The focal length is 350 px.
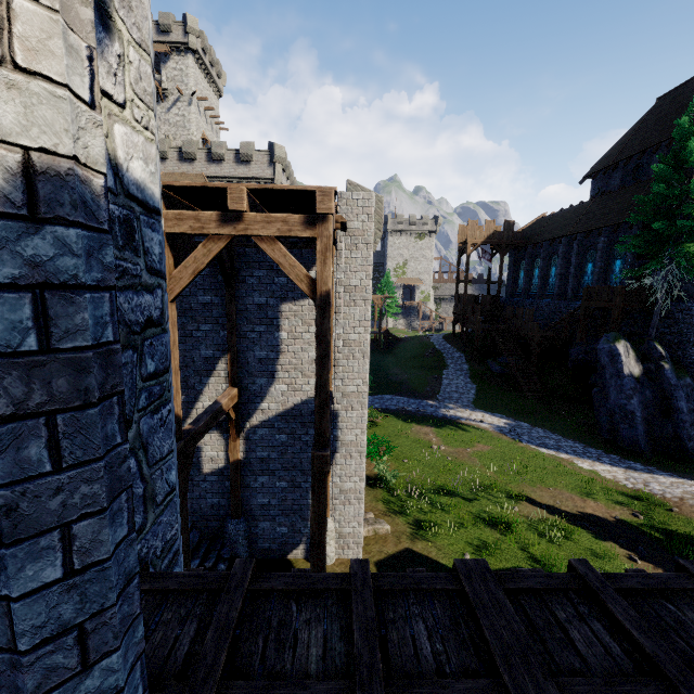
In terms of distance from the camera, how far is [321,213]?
212 inches

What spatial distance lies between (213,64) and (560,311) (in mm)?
52218

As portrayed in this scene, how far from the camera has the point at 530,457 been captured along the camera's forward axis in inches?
723

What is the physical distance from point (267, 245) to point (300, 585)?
4638mm

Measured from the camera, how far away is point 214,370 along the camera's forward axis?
9773 mm

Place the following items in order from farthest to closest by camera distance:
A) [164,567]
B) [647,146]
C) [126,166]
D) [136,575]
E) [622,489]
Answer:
[647,146] → [622,489] → [164,567] → [126,166] → [136,575]

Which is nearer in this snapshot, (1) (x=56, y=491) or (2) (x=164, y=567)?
(1) (x=56, y=491)

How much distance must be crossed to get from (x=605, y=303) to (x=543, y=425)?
30.3ft

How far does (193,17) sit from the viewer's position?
3981 centimetres

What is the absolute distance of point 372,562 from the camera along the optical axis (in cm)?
1070

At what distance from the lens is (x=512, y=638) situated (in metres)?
2.42

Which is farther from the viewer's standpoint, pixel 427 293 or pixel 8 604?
pixel 427 293

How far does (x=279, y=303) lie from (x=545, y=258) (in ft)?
115

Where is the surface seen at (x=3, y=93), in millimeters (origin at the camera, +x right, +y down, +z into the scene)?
(-1160, -856, 1173)

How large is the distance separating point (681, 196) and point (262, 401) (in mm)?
23825

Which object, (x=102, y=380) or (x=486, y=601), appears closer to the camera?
(x=102, y=380)

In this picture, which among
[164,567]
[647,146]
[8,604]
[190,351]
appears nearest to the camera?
[8,604]

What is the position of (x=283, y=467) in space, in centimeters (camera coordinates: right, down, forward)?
(-188, 359, 1030)

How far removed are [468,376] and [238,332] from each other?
2647cm

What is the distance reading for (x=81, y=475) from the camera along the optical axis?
1474 mm

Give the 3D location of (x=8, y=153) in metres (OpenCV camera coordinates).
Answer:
(-1.17, -0.67, 1.20)

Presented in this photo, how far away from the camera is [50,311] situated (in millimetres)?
1332

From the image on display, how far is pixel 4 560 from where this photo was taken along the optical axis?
1.34 m
